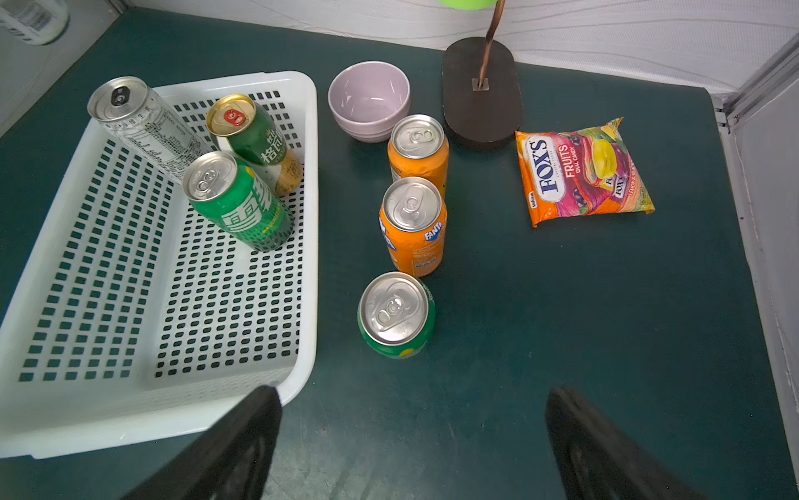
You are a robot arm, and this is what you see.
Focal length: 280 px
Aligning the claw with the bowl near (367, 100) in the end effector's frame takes three inches left and three inches up.
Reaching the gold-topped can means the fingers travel seven inches left, one inch up and eleven inches forward.
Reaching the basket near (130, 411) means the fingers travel nine inches left, five inches down and three inches forward.
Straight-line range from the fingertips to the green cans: eleven inches.
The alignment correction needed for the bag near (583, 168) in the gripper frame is nine inches right and zero inches up.
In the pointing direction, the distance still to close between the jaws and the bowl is seventeen inches.
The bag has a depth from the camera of fifteen inches.
